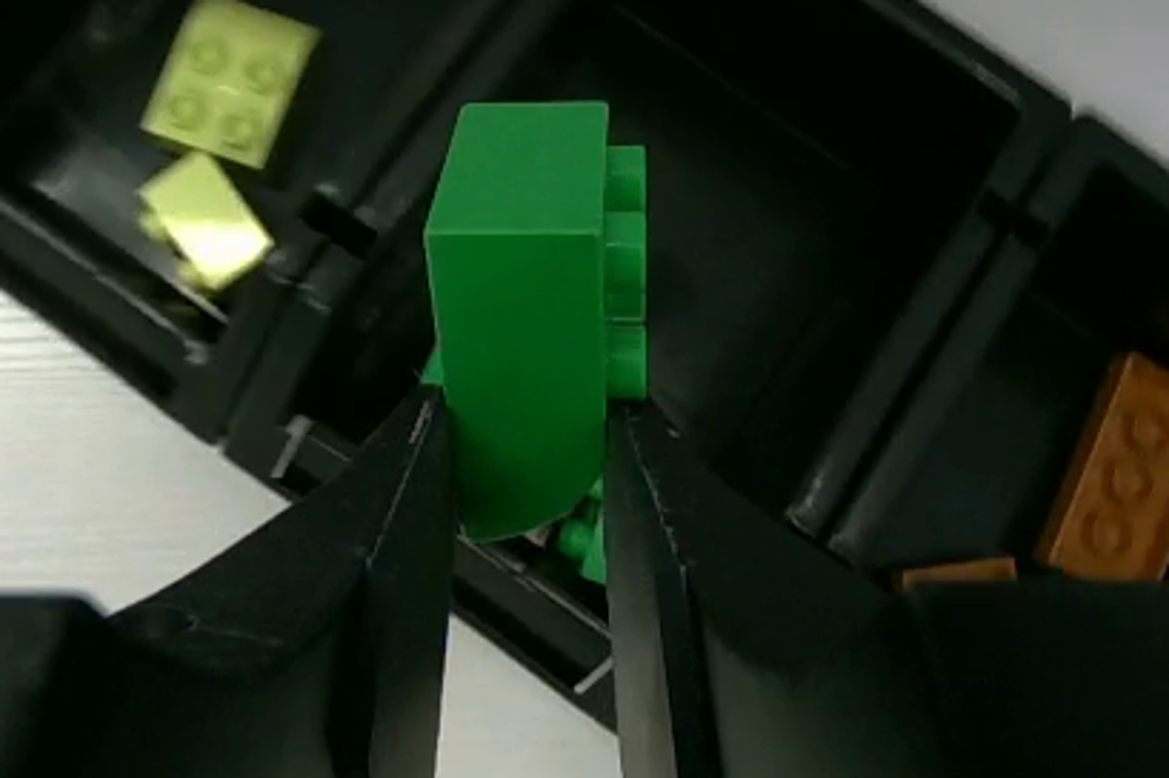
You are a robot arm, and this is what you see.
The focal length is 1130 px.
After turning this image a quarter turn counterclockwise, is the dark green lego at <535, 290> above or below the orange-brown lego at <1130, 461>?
Below.
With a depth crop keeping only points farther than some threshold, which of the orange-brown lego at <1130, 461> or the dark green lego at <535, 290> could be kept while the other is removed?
The orange-brown lego.
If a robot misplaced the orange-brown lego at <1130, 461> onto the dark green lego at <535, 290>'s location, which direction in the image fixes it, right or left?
Right.
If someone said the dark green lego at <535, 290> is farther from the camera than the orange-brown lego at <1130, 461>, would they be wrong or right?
Wrong.
